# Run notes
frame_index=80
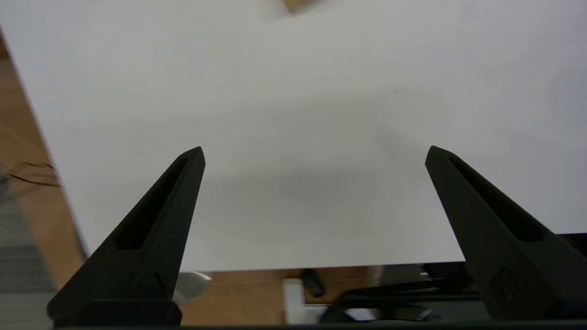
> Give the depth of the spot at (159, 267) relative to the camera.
around 8.0 cm
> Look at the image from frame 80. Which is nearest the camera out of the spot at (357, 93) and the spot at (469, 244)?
the spot at (469, 244)
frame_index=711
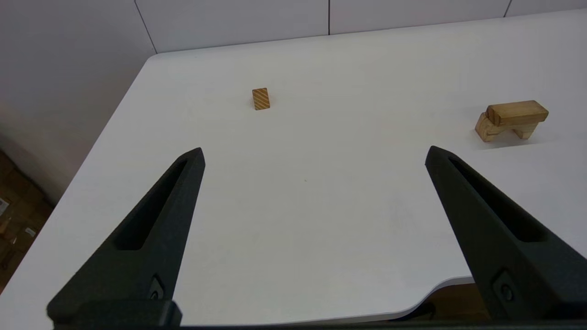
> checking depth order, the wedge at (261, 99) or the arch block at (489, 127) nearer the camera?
the arch block
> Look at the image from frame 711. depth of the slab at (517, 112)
around 36.8 cm
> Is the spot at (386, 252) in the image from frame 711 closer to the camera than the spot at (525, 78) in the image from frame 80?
no
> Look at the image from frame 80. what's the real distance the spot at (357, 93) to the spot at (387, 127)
around 3.8 cm
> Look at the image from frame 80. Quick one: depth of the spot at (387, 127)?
around 24.7 cm
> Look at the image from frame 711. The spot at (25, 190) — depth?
around 101.8 cm
